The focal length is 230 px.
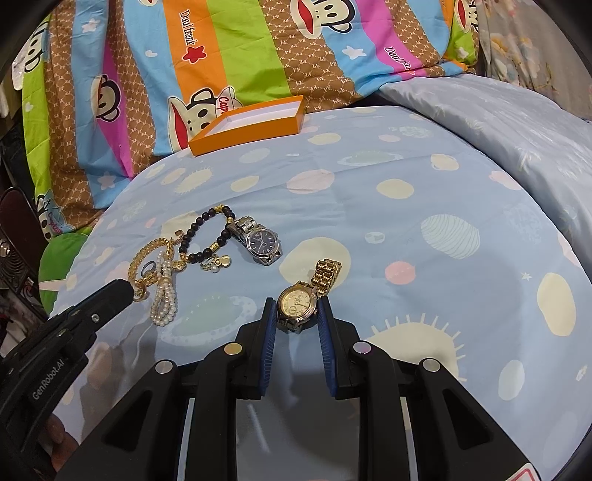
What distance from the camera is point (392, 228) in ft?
0.528

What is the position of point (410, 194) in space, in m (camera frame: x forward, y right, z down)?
(0.182, 0.100, -0.048)

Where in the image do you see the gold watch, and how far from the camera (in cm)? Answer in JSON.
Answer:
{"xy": [298, 303], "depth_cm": 12.1}

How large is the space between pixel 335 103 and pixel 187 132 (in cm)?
37.8

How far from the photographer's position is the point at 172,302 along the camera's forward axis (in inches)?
6.11

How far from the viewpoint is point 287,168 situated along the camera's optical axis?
0.256 meters

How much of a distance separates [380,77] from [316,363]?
59.6 cm

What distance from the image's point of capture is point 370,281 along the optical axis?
0.136 metres

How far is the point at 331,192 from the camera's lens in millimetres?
206

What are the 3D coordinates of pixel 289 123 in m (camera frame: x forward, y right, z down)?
(0.327, -0.012, -0.201)

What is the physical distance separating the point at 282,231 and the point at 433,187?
14.6cm

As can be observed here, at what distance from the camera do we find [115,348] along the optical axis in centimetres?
13.8

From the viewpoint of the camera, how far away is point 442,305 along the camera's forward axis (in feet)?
0.368

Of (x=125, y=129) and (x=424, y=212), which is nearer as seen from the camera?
(x=424, y=212)

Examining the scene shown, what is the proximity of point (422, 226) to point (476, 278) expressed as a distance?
0.058 metres

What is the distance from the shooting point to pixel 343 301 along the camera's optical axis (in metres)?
0.132

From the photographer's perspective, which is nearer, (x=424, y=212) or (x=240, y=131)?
(x=424, y=212)
